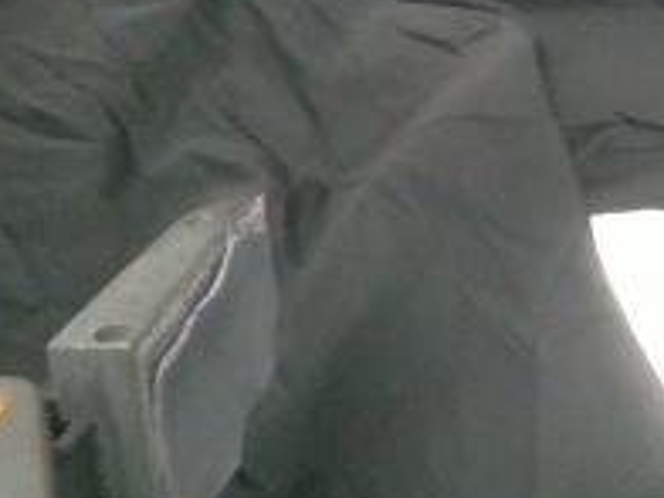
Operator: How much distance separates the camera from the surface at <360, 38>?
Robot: 208 millimeters
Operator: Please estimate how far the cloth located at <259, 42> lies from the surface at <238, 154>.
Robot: 37 millimeters
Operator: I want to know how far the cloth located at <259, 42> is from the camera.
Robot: 204 millimeters
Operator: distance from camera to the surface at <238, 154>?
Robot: 188 millimeters
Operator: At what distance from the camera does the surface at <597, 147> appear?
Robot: 198 millimeters
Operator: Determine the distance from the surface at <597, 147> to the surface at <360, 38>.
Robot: 74 millimeters
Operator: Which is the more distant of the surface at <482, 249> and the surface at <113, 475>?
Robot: the surface at <482, 249>
